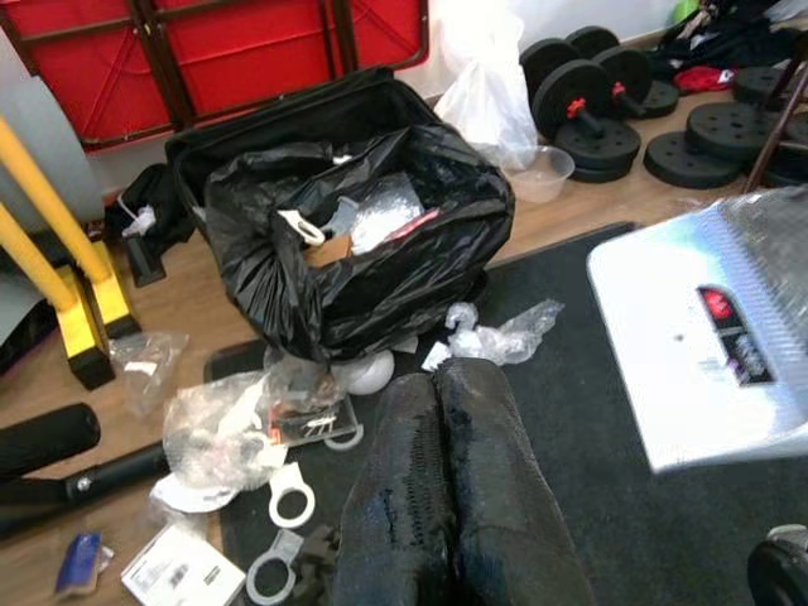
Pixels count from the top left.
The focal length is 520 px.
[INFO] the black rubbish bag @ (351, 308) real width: 47.8 centimeters
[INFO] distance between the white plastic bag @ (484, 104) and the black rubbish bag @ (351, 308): 70.9 centimeters
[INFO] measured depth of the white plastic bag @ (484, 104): 123.4 centimeters
